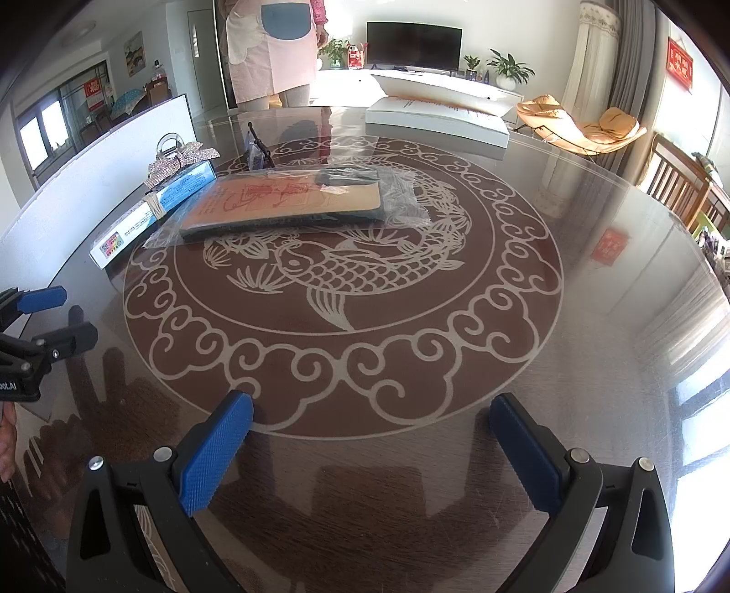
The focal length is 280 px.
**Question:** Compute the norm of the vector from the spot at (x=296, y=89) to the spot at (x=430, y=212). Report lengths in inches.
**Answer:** 44.6

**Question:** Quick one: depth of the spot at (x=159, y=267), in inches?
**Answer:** 6.5

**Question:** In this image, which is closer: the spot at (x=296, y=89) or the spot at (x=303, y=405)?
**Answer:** spot at (x=303, y=405)

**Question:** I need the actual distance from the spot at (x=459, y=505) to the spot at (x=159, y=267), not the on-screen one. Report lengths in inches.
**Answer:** 9.2

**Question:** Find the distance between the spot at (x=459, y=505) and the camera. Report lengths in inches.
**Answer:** 3.5

